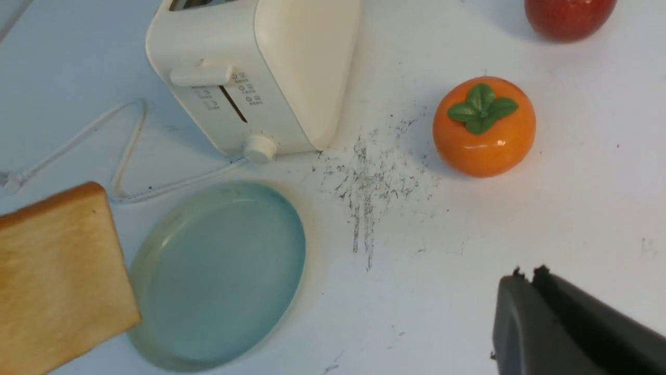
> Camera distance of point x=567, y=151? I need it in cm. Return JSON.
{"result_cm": 40.3}
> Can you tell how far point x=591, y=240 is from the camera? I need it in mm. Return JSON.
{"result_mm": 357}
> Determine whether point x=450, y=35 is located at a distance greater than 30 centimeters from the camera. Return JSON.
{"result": true}
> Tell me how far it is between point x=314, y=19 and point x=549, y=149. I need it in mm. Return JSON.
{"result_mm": 237}
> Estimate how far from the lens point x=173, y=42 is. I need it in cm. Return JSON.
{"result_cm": 39.1}
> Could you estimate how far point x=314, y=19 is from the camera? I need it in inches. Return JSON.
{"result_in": 16.7}
